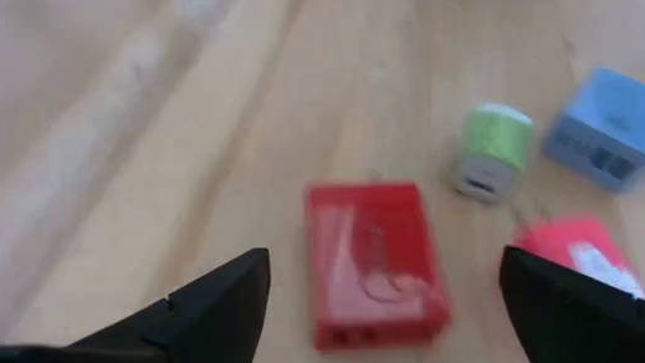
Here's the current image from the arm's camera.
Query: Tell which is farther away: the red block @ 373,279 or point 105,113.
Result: Point 105,113
